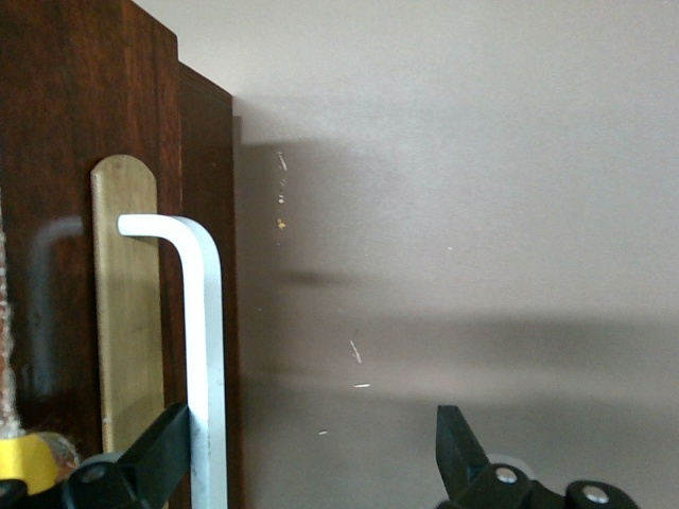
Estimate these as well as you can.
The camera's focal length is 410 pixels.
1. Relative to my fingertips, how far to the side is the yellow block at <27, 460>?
left by 8.3 cm
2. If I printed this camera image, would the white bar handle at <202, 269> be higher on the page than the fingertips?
yes
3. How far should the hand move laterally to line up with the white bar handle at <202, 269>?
left by 3.7 cm
